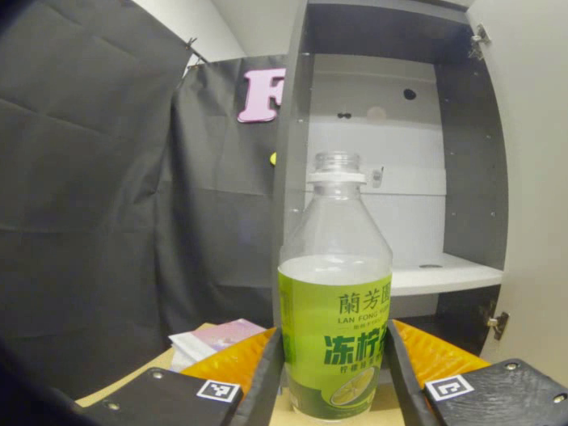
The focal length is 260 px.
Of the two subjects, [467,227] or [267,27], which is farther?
[267,27]

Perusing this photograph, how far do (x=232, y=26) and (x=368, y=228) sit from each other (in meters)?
3.052

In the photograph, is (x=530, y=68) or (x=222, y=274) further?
(x=222, y=274)

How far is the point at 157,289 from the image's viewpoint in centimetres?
99.6

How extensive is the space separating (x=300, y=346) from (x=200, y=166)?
3.488 ft

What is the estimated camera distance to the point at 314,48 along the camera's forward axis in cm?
57.3

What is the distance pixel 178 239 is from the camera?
40.40 inches

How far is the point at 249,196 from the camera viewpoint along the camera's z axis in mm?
1021

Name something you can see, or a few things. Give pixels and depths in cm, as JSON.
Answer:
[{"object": "shelf", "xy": [445, 273], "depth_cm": 36.7}, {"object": "cabinet", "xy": [389, 139], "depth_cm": 60.0}]

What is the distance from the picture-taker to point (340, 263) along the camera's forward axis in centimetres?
10.9

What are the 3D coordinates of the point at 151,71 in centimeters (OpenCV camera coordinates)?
(-67.2, -71.6, 93.0)

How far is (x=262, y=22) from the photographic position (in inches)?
78.03

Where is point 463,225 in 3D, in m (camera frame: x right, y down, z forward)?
(0.393, 0.041, 0.471)

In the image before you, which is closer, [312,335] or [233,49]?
[312,335]

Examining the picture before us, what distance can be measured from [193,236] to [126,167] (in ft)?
1.386

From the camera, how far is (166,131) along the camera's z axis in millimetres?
1105

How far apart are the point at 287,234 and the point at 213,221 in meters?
0.712

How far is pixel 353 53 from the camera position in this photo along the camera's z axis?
60.3 centimetres
